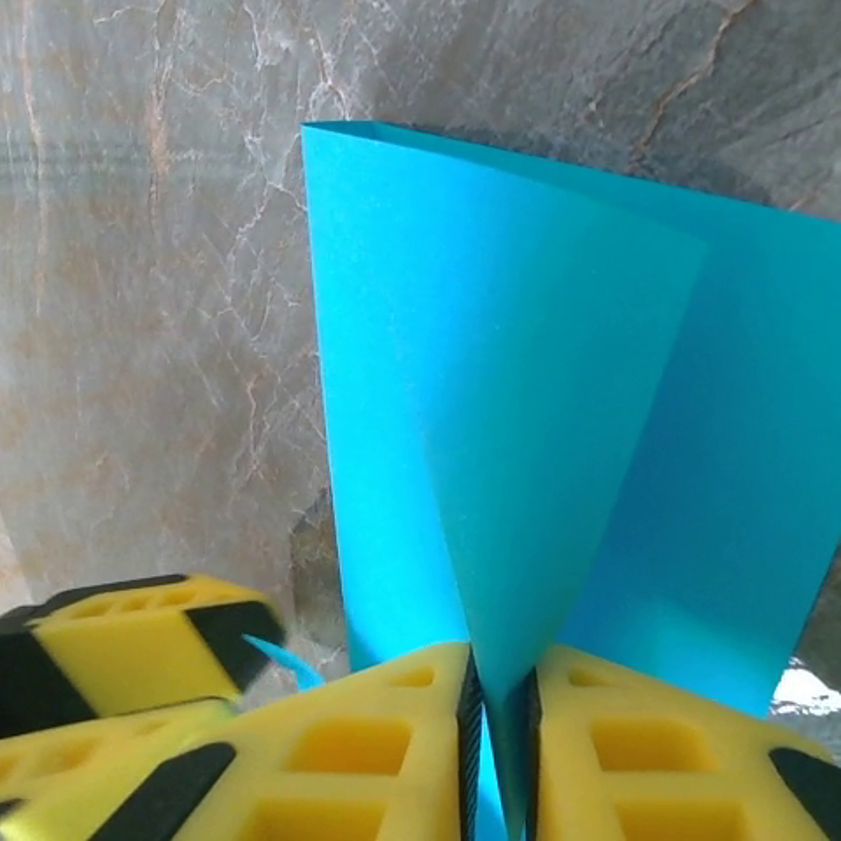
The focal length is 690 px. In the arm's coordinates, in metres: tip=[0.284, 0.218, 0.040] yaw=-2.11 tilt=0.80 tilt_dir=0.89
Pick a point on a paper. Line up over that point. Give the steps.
Paper: pixel (601, 403)
Going straight down, the gripper lands at: (596, 609)
Gap right in the picture ≈ 0.000 m
Gap up in the picture ≈ 0.034 m
Picture right, in the arm's axes = (cos(yaw), sin(yaw)) = (cos(-2.11), sin(-2.11)) = (-0.513, -0.858)
Picture up, in the arm's axes = (-sin(yaw), cos(yaw)) = (0.858, -0.513)
Move = gap right · picture right + gap up · picture up = 0.000 · (-0.513, -0.858) + 0.034 · (0.858, -0.513) = (0.029, -0.017) m
Target = tip + move = (0.284, 0.218) + (0.029, -0.017) = (0.313, 0.201) m
Length of the move = √(0.029² + (-0.017)²) = 0.034 m
Already lined up (within 0.02 m)? 0.034 ≥ 0.02, so no
